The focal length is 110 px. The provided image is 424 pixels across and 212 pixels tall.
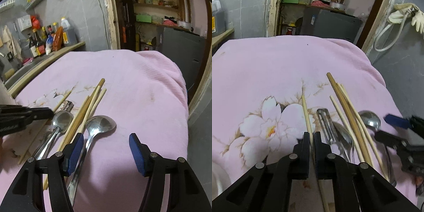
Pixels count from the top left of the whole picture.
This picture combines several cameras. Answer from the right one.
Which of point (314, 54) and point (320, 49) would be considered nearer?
point (314, 54)

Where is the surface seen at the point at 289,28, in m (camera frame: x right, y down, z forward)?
(-0.403, -1.158, 1.232)

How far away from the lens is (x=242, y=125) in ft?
0.359

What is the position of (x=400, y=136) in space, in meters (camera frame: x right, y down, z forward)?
(0.171, 0.060, 0.165)

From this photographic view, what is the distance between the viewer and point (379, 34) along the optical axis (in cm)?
48.3

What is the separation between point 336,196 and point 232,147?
0.122 m

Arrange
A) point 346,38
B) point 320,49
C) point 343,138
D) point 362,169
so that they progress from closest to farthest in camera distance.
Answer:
1. point 362,169
2. point 343,138
3. point 320,49
4. point 346,38

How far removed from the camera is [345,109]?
6.59 inches

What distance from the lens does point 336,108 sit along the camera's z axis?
0.548 ft

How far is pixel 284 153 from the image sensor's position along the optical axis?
106mm

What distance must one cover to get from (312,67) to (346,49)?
6.27 inches

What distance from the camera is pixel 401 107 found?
0.590m

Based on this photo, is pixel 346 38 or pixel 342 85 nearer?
pixel 342 85

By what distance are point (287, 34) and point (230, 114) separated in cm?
158.3

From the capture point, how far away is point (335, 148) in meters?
0.128

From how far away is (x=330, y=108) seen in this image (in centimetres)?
16.4

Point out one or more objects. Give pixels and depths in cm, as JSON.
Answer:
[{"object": "single chopstick", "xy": [306, 112], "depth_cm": 14.7}, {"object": "pink cloth", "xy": [267, 67], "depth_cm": 17.9}]

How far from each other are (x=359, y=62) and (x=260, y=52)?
255 mm
